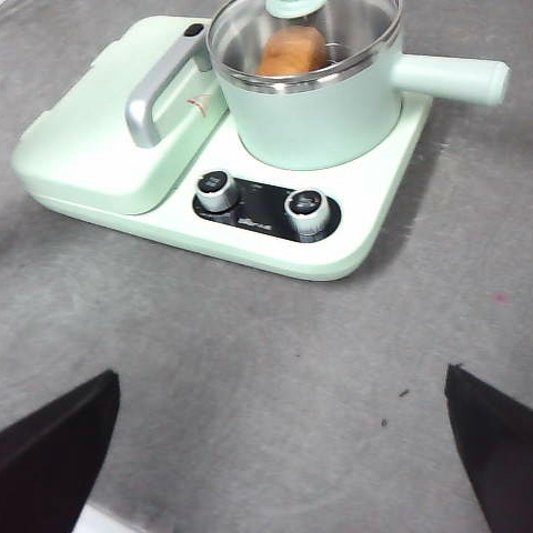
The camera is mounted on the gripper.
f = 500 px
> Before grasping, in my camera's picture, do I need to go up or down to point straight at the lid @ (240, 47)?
Up
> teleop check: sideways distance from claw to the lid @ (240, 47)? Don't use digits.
Four centimetres left
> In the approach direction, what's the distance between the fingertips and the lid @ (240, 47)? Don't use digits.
Thirty-six centimetres
